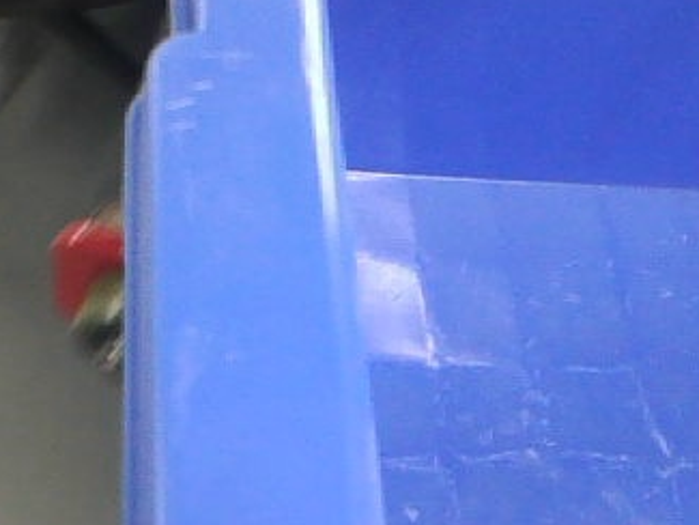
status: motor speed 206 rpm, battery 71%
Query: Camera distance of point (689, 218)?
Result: about 33.7 cm
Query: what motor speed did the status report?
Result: The status reported a motor speed of 206 rpm.
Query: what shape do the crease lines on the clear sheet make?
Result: A rough grid of rectangles
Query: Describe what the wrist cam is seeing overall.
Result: It's a close-up of a blue plastic bin, with its thick rim running down the frame. Inside is a clear, creased sheet or film with shiny spots. On the left, a blurry red and greenish object is partly hidden behind the rim, against a grey background.
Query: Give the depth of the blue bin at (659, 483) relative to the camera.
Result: about 29.6 cm
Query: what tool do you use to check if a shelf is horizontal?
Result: A spirit level
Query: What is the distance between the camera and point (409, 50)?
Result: about 28.1 cm
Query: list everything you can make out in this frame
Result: A blue plastic bin, a clear creased sheet inside it, and a blurry red and greenish object partly hidden on the left.
